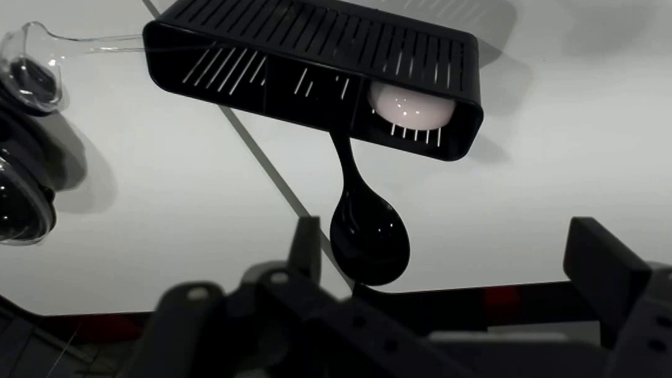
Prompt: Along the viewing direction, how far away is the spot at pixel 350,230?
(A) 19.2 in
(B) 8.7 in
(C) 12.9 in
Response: (C)

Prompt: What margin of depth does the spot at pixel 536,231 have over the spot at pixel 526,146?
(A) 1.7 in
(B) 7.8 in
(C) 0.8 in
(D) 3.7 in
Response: (D)

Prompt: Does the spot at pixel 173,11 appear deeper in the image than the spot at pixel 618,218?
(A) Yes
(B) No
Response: (B)

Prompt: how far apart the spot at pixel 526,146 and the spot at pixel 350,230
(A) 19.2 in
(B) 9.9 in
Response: (B)

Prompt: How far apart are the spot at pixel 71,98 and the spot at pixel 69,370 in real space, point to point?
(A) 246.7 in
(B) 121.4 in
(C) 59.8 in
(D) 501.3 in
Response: (B)

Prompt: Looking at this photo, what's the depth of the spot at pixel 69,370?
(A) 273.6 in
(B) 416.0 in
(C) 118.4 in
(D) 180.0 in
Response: (C)

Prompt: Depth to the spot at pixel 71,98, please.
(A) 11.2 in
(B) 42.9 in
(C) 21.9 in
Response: (C)

